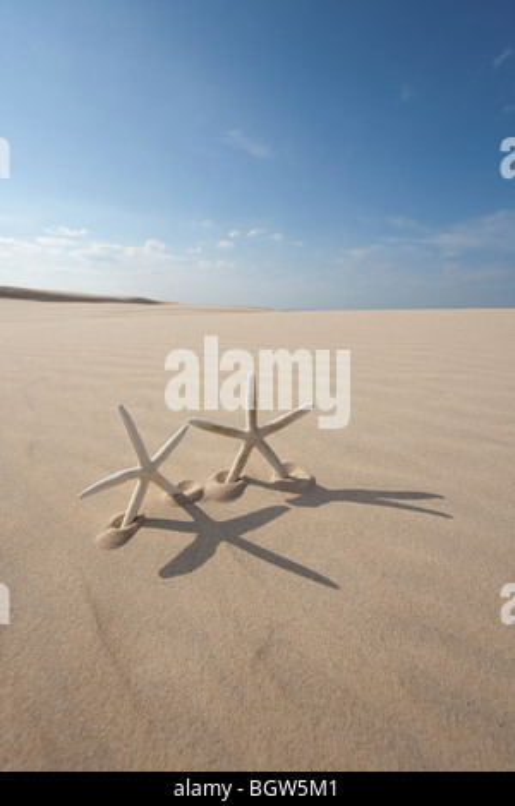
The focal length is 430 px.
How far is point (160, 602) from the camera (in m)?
0.324
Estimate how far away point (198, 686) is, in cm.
27.6
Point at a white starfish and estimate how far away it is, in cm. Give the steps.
Location: (139, 470)
Opposite edges: (122, 525), (182, 426)
Size in the image = sqrt((182 - 122)^2 + (525 - 426)^2) = 116 px
Actual size ≈ 11.0 cm
Depth = focal length * actual size / size in the image = 430 * 11.0 / 116 = 40.8 cm
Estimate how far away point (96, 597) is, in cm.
32.9
